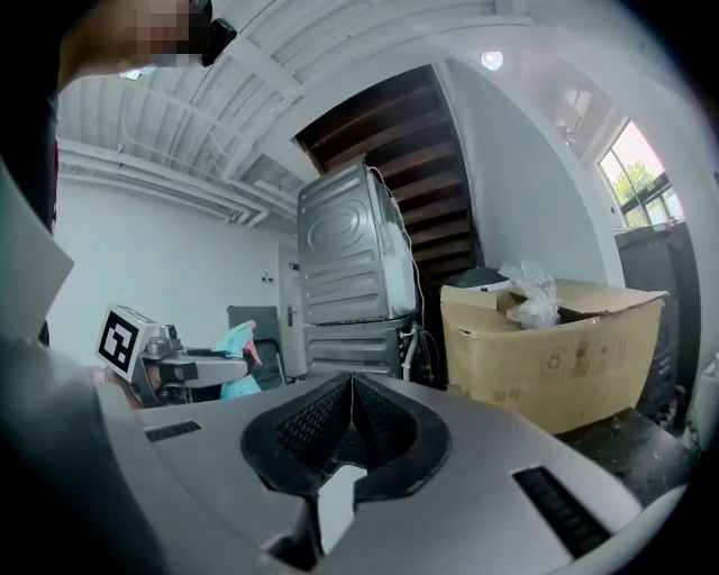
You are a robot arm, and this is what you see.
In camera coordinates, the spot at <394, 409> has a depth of 0.06 m.
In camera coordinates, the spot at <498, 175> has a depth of 0.84 m.
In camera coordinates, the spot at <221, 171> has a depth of 1.27 m.
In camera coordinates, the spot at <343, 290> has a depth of 0.75 m.
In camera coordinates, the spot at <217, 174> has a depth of 1.34 m.
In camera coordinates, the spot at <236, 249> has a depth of 1.87 m.
